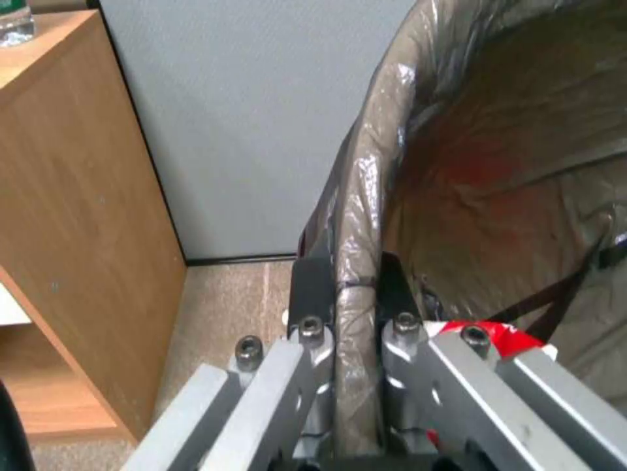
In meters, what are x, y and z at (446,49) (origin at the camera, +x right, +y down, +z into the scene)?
(0.050, -0.052, 0.118)

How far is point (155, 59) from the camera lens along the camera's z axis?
1.750 feet

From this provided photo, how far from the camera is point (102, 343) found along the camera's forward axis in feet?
1.553

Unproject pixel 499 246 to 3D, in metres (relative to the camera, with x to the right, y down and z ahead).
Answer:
(0.137, 0.006, 0.233)

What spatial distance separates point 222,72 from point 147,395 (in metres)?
0.461

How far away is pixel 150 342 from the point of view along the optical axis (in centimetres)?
60.9

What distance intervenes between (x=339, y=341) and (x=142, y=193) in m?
0.585

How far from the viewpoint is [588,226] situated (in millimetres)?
215

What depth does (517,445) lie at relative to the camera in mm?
62

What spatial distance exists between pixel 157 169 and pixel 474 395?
2.271 feet

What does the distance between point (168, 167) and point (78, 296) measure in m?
0.282

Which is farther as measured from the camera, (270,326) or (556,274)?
(270,326)

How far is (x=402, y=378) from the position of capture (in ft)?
0.323

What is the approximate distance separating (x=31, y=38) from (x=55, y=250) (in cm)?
20.8

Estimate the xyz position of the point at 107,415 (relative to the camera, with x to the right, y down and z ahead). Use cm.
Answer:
(-35.5, 23.5, 55.2)

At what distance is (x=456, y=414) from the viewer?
7.9cm

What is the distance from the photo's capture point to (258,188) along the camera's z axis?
2.240 ft

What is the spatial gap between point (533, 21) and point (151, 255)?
2.082 feet

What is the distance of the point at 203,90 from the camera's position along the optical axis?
1.849 feet

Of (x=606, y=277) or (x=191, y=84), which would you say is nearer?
(x=606, y=277)

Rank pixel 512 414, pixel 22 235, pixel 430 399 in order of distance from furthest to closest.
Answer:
pixel 22 235, pixel 430 399, pixel 512 414

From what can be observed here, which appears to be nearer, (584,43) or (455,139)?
(584,43)

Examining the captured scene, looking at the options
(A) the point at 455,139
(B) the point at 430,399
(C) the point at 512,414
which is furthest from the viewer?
(A) the point at 455,139
